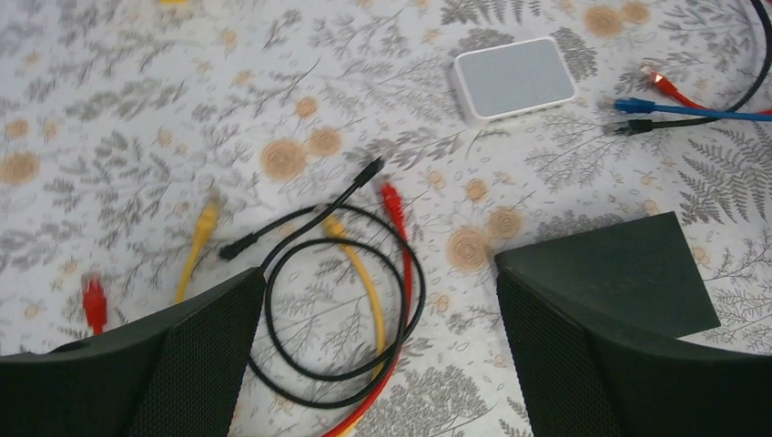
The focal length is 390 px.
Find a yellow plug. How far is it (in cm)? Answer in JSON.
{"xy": [210, 214], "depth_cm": 32.2}
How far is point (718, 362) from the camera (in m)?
0.051
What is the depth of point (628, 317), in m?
0.309
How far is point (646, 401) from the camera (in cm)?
6.5
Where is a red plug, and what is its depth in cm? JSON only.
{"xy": [95, 300], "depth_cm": 30.3}
